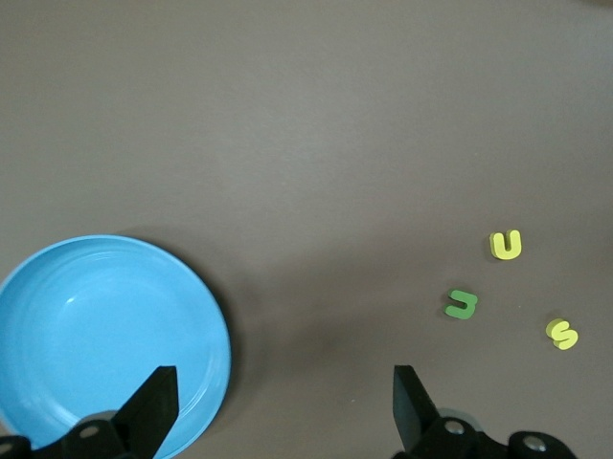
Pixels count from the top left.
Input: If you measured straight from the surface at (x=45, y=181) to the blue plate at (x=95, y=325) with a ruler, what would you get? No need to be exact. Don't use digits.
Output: thirteen centimetres
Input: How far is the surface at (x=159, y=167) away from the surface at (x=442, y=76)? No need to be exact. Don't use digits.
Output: twenty-five centimetres
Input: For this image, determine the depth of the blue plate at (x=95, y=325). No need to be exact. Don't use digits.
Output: thirty-one centimetres
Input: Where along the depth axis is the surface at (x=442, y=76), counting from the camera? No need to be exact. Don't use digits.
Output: thirty-one centimetres
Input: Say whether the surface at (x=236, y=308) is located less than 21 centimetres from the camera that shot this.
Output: no
